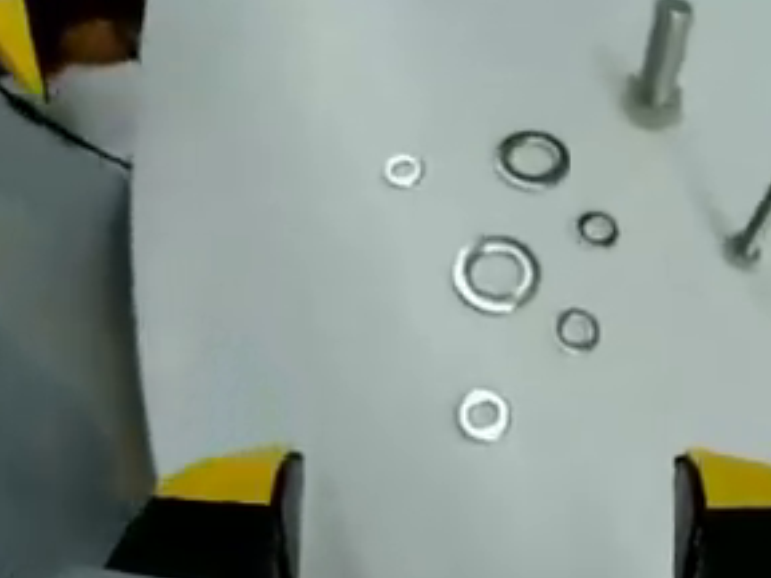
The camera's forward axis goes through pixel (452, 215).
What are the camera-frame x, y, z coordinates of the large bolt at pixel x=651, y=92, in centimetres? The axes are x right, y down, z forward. (9.2, -5.8, 26.1)
